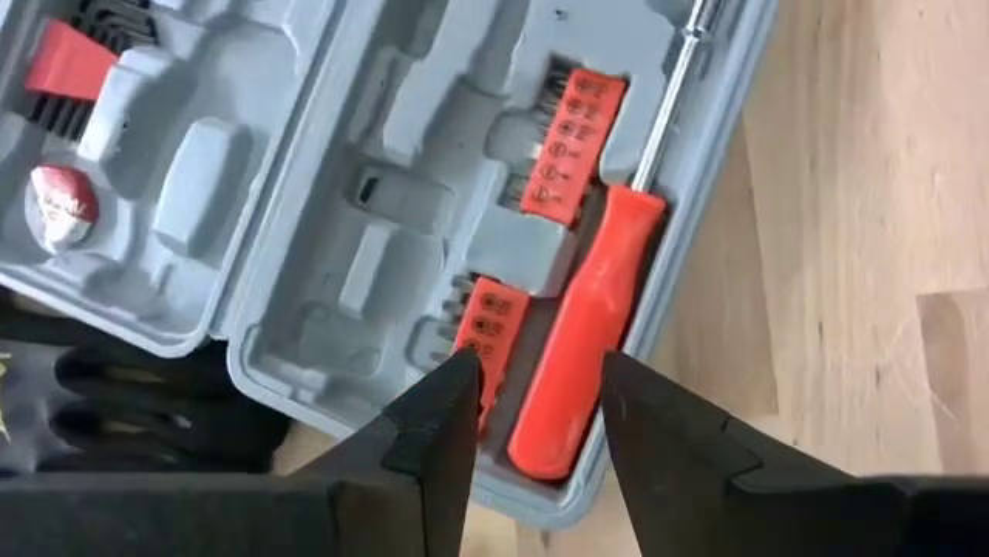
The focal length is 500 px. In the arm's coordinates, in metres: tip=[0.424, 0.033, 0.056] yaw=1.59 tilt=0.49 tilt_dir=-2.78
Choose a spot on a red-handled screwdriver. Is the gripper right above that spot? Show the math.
Red-handled screwdriver: at (575, 364)
Where the gripper would land: (556, 362)
Error right in the picture ≈ 0.005 m
Error up in the picture ≈ 0.000 m
Picture right, in the arm's axes = (cos(yaw), sin(yaw)) = (cos(1.59), sin(1.59)) = (-0.019, 1.000)
Picture up, in the arm's axes = (-sin(yaw), cos(yaw)) = (-1.000, -0.019)
Move = error right × picture right + error up × picture up = 0.005 × (-0.019, 1.000) + 0.000 × (-1.000, -0.019) = (0.000, 0.005) m
Goal = tip + move = (0.424, 0.033) + (0.000, 0.005) = (0.424, 0.038) m
Distance to move = √(0.000² + 0.005²) = 0.005 m
Lined up (within 0.02 m)? 0.005 < 0.02, so yes
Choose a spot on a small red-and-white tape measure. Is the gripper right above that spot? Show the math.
Small red-and-white tape measure: at (62, 205)
Where the gripper would land: (556, 362)
Error right in the picture ≈ -0.183 m
Error up in the picture ≈ 0.056 m
Picture right, in the arm's axes = (cos(yaw), sin(yaw)) = (cos(1.59), sin(1.59)) = (-0.019, 1.000)
Picture up, in the arm's axes = (-sin(yaw), cos(yaw)) = (-1.000, -0.019)
Move = error right × picture right + error up × picture up = -0.183 × (-0.019, 1.000) + 0.056 × (-1.000, -0.019) = (-0.053, -0.184) m
Goal = tip + move = (0.424, 0.033) + (-0.053, -0.184) = (0.371, -0.151) m
Distance to move = √((-0.053)² + (-0.184)²) = 0.191 m
Lined up (within 0.02 m)? 0.191 ≥ 0.02, so no
